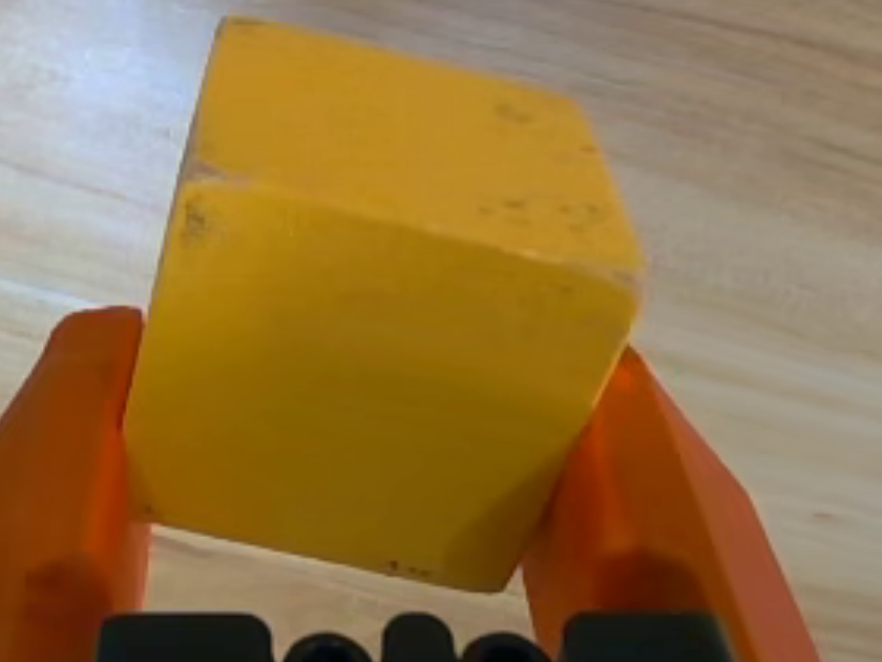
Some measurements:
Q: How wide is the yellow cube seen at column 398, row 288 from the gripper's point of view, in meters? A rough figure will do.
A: It's about 0.04 m across.
